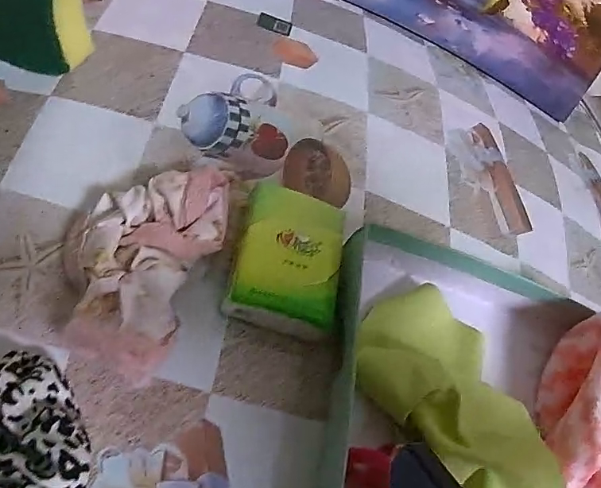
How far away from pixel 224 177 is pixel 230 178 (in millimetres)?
25

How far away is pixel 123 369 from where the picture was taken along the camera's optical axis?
6.56 inches

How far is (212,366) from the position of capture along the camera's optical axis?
20.1 cm

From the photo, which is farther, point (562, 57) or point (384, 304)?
point (562, 57)

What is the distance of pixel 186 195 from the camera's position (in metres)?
0.21

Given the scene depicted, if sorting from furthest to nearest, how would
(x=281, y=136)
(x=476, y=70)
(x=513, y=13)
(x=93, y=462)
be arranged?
(x=476, y=70) > (x=513, y=13) > (x=281, y=136) > (x=93, y=462)

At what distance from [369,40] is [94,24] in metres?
0.21

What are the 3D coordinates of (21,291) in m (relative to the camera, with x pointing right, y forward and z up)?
(-0.118, 0.183, -0.018)

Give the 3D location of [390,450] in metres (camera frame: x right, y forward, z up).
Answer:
(0.044, 0.201, -0.089)

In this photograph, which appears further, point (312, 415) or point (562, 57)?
point (562, 57)

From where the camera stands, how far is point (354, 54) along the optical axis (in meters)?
0.35

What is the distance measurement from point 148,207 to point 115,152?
2.12 inches

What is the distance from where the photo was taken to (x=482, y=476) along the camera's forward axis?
191 mm

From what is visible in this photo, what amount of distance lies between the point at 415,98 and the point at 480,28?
0.441ft

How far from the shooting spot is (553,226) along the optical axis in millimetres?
351

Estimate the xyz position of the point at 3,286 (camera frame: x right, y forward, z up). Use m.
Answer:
(-0.126, 0.180, -0.016)

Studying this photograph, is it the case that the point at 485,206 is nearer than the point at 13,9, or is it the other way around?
the point at 13,9

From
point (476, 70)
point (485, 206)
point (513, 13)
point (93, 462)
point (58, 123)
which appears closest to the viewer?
point (93, 462)

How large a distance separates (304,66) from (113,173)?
6.23 inches

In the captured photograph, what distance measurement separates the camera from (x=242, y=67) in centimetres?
29.7

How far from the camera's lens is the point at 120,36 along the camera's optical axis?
0.28m

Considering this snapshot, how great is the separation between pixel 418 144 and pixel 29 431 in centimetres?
28.5

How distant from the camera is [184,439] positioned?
0.18 metres
